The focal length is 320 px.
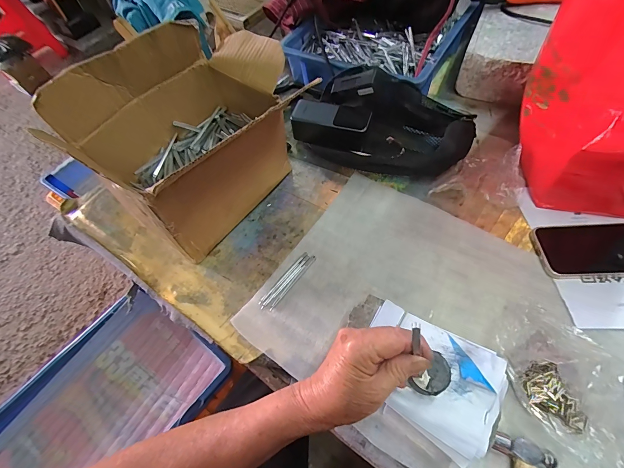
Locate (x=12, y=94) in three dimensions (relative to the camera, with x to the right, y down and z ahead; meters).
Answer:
(-1.218, -0.564, 1.279)

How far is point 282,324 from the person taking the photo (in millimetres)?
395

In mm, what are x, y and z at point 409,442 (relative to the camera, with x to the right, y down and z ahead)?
(97, 208, 314)

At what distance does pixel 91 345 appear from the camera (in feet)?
2.044

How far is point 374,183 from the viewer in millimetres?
494

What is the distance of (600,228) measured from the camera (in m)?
0.411

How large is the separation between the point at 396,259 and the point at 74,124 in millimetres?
413

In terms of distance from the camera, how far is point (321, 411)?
0.253 metres

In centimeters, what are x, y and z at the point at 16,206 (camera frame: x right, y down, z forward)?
(-108.2, -10.1, 115.4)

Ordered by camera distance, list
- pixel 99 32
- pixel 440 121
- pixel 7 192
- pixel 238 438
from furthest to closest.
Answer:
pixel 99 32
pixel 7 192
pixel 440 121
pixel 238 438

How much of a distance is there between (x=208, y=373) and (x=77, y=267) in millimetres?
739

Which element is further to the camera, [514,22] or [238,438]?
[514,22]

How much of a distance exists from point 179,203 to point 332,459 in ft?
2.321

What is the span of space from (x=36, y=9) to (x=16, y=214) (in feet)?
2.677

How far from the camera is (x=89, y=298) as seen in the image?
1006 mm

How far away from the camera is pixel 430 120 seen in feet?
1.594

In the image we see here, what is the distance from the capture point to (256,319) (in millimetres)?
397

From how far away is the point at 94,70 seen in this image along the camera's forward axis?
35.7 centimetres

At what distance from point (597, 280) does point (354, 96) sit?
0.415 m

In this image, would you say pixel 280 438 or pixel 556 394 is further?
pixel 556 394

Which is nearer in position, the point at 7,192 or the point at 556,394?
the point at 556,394

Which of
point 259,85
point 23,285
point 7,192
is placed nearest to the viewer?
point 259,85

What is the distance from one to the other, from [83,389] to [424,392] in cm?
65.6
